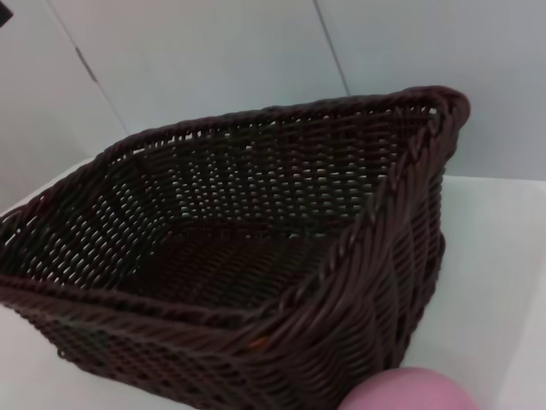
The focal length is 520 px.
Depth of the spot at x=68, y=84 from the viewer? Measure in mm. Leave out the unit.

780

Say the depth of the spot at x=73, y=75. Measure in mm. Leave out the unit.

757

Tell me how far it is between the spot at x=247, y=162 and the spot at x=156, y=38. Measure in mm. Leave out the unit.

216

Please tell me the depth of the spot at x=159, y=74 as seen from the camera. Measure in mm. Leave out the unit.

642

If I'm looking through this camera, how far away is the spot at x=321, y=386? Measure in mm. Leave out the unit.

284

